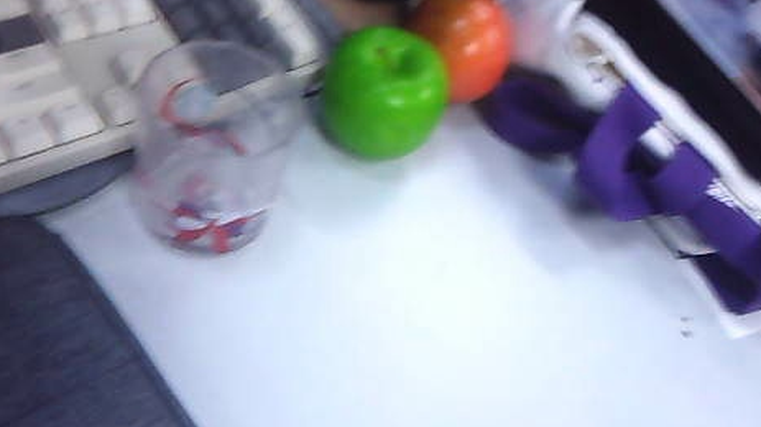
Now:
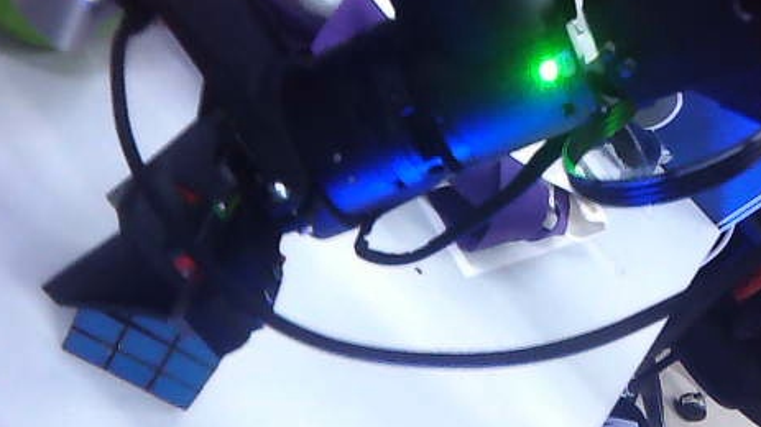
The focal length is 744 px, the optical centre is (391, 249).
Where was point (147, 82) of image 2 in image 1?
[450, 179]
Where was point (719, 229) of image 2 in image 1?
out of view
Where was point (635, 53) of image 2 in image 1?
moved
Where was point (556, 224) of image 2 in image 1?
out of view
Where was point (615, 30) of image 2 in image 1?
moved
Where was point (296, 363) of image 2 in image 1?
[584, 419]
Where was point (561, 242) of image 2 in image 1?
out of view
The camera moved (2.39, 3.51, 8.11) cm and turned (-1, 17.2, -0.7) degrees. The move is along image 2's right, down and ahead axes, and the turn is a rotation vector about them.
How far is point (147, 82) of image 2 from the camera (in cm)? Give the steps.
Same point in image 1: (450, 179)
Lens distortion: small
Corrected for the turn = (450, 179) rotated by (1, -17.2, 0.7) degrees = (225, 163)
Parallax in y = 163 - 82 = 81 px
Pixels from centre = 163 - 249 = -86 px
Depth = (focal length * move down - pixels from centre * move ahead) / parallax = (744 * 3.51 - (-86) * 8.11) / 81 = (2611.44 - (-697.46)) / 81 = 3308.9 / 81 = 40.9 cm
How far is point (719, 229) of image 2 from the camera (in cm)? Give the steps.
Same point in image 1: out of view, so can't triangulate
Estimated depth: about 70.0 cm
